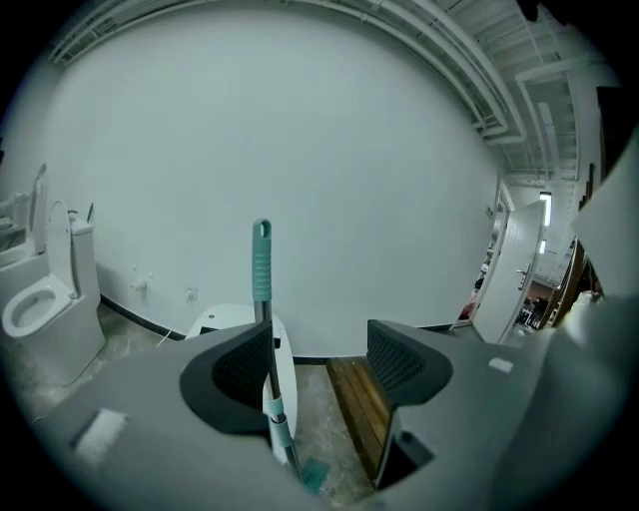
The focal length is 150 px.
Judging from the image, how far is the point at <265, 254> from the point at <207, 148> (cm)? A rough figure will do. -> Straight line: 72 centimetres.
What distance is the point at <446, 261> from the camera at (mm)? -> About 1031 millimetres.
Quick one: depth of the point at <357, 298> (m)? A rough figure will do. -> I'd estimate 0.88 metres.
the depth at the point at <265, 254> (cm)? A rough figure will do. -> Maybe 17 centimetres.
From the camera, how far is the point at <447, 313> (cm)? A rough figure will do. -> Close to 124 centimetres.
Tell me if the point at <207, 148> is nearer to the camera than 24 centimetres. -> no
